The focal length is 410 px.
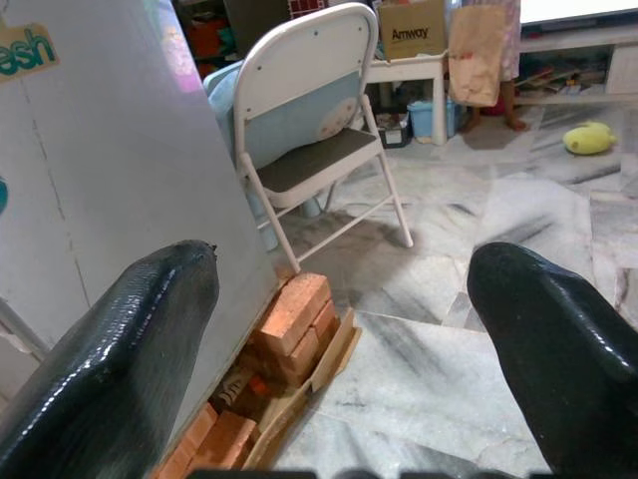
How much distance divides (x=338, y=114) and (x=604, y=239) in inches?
34.04

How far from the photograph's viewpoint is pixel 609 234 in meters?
1.201

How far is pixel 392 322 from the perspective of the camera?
1101mm

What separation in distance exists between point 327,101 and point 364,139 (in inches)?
6.17

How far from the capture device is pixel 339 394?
0.959m

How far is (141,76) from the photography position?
608mm

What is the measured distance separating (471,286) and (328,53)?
94.7 cm

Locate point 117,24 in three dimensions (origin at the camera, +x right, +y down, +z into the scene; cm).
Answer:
(-28.5, -30.1, 56.7)

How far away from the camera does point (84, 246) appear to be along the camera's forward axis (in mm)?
536

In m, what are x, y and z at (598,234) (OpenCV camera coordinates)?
(0.839, -0.014, 1.211)

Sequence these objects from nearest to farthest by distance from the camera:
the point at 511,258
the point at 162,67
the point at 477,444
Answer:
the point at 511,258
the point at 162,67
the point at 477,444

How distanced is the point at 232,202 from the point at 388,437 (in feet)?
1.937

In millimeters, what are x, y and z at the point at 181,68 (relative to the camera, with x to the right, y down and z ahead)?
(-233, -288, 682)

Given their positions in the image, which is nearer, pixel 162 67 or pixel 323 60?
pixel 162 67

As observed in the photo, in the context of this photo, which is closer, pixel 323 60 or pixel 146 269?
pixel 146 269

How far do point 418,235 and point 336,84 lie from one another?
59.6 cm

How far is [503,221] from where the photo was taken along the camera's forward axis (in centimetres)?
135.3

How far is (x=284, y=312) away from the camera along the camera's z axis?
3.067ft

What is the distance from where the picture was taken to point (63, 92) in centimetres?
50.1

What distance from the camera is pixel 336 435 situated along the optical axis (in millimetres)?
880

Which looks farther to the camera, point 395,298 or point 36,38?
point 395,298

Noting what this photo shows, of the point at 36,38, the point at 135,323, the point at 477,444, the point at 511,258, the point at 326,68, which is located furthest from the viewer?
the point at 326,68

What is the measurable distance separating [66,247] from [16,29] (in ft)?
0.830
